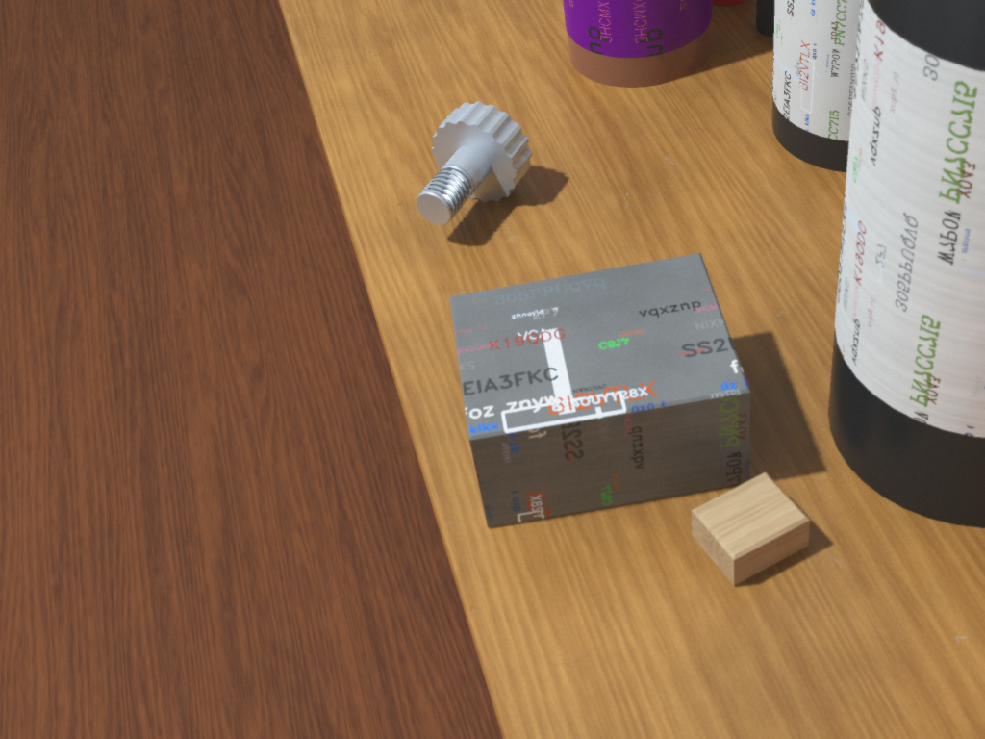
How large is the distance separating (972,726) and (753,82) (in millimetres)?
308

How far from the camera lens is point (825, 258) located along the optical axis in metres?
0.481

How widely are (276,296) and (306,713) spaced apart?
2.102 ft

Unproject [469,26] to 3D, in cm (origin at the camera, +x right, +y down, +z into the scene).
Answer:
(-1.1, -16.3, 62.6)

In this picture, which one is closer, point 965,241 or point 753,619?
point 965,241

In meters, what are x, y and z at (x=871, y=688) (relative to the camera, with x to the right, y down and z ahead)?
(0.103, 0.087, 0.358)

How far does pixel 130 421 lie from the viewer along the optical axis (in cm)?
163.0

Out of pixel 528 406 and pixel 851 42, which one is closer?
pixel 528 406

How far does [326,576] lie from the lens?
142.4 centimetres

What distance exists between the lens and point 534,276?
494 mm

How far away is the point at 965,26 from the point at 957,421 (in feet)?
0.397

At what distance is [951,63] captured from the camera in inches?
11.48

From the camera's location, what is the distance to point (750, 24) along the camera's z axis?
0.596 meters

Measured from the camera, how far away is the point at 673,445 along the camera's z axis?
1.297ft

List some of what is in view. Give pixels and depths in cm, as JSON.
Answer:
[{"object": "block", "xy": [750, 528], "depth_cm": 38.3}, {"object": "bolt", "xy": [473, 161], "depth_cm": 50.7}]

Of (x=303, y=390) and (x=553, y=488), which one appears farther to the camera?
(x=303, y=390)

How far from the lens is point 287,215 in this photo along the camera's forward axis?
188.6cm

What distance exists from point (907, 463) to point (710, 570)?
65 millimetres
